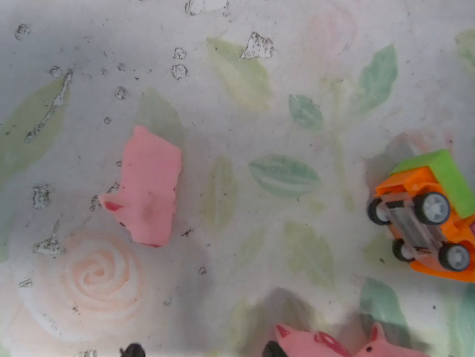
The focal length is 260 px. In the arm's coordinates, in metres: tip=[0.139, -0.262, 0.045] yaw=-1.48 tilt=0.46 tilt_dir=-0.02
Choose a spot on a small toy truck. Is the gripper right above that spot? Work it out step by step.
Small toy truck: pixel (424, 202)
Where the gripper would land: (198, 306)
Gap right in the image ≈ 0.090 m
Gap up in the image ≈ 0.049 m
Image right, in the arm's axes = (cos(yaw), sin(yaw)) = (cos(-1.48), sin(-1.48)) = (0.091, -0.996)
Image up, in the arm's axes = (-sin(yaw), cos(yaw)) = (0.996, 0.091)
Move = gap right × image right + gap up × image up = 0.090 × (0.091, -0.996) + 0.049 × (0.996, 0.091) = (0.057, -0.085) m
Target = tip + move = (0.139, -0.262) + (0.057, -0.085) = (0.196, -0.347) m
Distance to move = √(0.057² + (-0.085)²) = 0.102 m
Lined up (within 0.02 m)? 0.102 ≥ 0.02, so no
